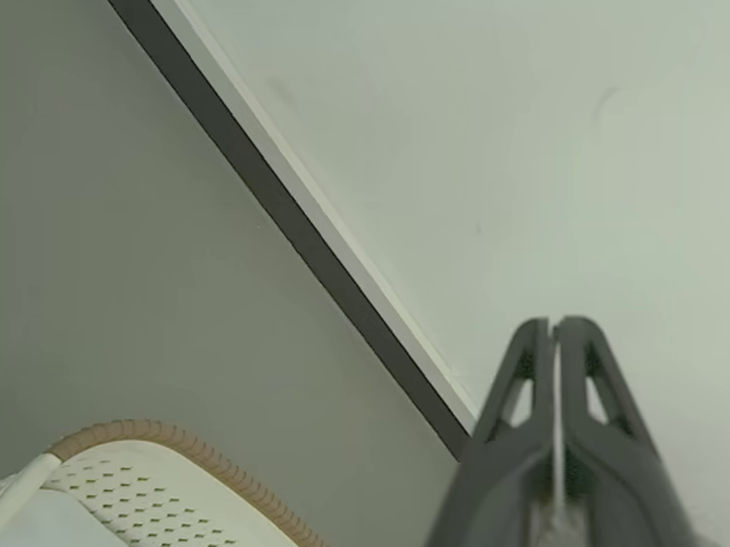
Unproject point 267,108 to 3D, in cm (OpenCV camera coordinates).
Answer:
(-8.9, -15.9, 68.2)

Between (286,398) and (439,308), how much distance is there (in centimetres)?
18.4

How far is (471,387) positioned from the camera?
2.597 feet

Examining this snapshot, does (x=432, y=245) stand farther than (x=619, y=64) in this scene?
Yes

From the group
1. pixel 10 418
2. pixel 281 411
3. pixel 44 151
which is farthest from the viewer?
pixel 281 411

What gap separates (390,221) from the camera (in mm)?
701

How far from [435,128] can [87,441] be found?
15.19 inches

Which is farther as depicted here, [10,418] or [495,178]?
[495,178]

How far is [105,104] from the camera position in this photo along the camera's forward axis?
2.115ft

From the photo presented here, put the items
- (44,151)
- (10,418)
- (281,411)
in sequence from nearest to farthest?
(10,418)
(44,151)
(281,411)

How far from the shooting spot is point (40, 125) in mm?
596

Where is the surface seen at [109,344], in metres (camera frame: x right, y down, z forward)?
(-0.193, 0.056, 0.582)

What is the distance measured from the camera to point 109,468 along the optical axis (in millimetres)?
444

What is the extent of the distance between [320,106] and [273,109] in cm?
5.0

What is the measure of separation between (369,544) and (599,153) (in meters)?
0.468

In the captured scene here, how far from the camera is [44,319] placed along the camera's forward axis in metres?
0.552

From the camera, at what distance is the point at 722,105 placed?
1.650ft

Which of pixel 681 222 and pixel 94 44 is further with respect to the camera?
pixel 94 44

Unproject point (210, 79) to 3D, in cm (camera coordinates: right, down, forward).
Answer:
(-13.8, -18.1, 67.4)

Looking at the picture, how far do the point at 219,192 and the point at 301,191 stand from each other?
0.077m

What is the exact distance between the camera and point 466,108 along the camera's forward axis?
598 mm

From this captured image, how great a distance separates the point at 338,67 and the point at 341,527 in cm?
44.9

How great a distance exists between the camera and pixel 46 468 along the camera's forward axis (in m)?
0.353
